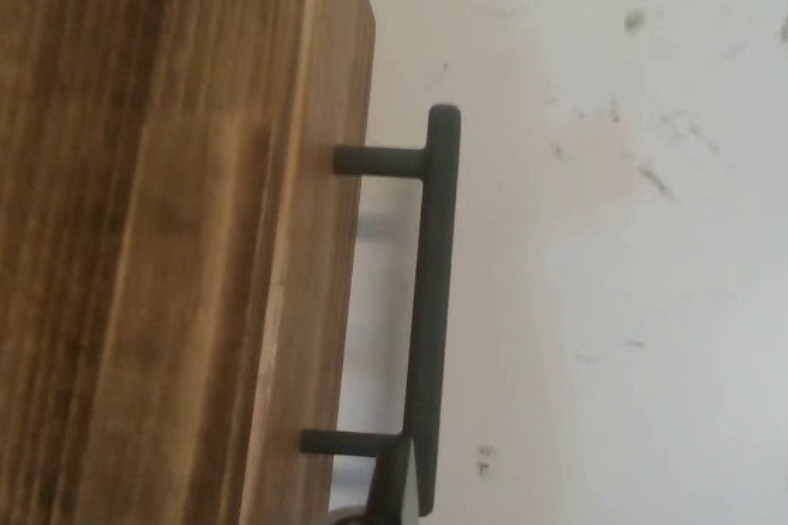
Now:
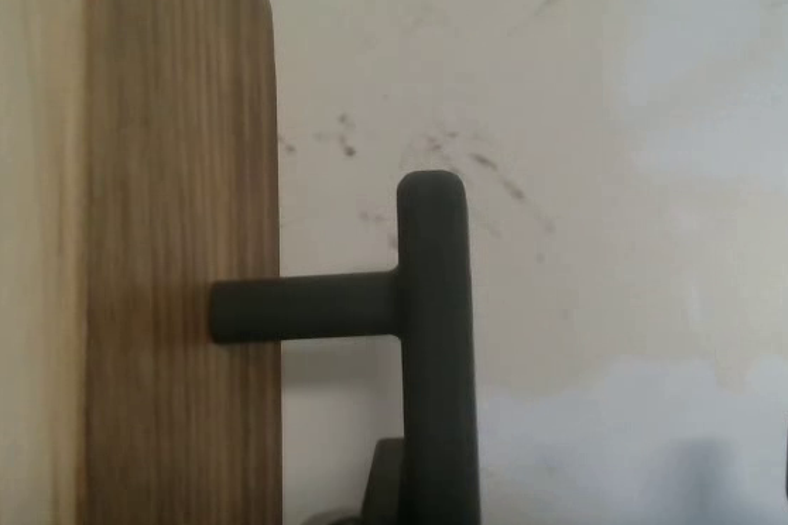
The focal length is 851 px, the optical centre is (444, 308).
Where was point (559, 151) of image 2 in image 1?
[744, 127]
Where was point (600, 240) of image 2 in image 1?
[765, 178]
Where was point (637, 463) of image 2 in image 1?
[780, 300]
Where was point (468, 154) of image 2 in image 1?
[686, 125]
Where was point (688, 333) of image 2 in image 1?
out of view
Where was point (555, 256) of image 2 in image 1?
[738, 184]
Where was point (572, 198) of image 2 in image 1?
[750, 153]
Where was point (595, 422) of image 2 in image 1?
[756, 276]
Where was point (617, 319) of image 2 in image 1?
[773, 221]
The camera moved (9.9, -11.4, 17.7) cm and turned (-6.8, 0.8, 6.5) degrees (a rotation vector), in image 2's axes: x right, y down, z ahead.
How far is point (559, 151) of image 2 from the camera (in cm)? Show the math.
In image 1: (744, 127)
Lens distortion: small
Corrected for the turn = (744, 127) rotated by (6.8, -0.8, -6.5) degrees = (712, -14)
Disparity in y = -14 - 151 = -165 px
Pixels from centre = -14 - 308 = -322 px
Depth = (focal length * move down - pixels from centre * move ahead) / disparity = (851 * (-11.4) - (-322) * 17.7) / (-165) = (-9701.4 - (-5699.4)) / (-165) = -4002 / (-165) = 24.3 cm
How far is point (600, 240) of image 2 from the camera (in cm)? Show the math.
In image 1: (765, 178)
Lens distortion: small
Corrected for the turn = (765, 178) rotated by (6.8, -0.8, -6.5) degrees = (737, 37)
Disparity in y = 37 - 240 = -203 px
Pixels from centre = 37 - 308 = -271 px
Depth = (focal length * move down - pixels from centre * move ahead) / disparity = (851 * (-11.4) - (-271) * 17.7) / (-203) = (-9701.4 - (-4796.7)) / (-203) = -4904.7 / (-203) = 24.2 cm
